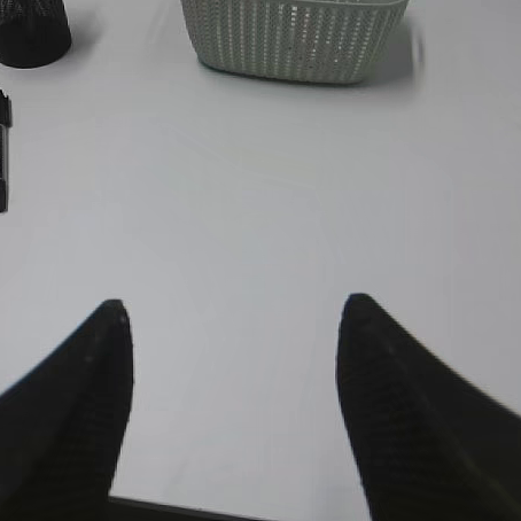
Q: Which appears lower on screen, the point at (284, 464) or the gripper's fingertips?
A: The point at (284, 464)
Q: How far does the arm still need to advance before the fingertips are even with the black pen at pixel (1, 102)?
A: 39.9 centimeters
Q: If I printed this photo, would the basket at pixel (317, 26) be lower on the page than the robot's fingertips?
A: No
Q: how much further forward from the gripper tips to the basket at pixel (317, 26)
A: 40.6 centimeters
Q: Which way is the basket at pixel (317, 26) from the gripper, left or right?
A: Right
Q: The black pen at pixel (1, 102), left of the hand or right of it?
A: Left
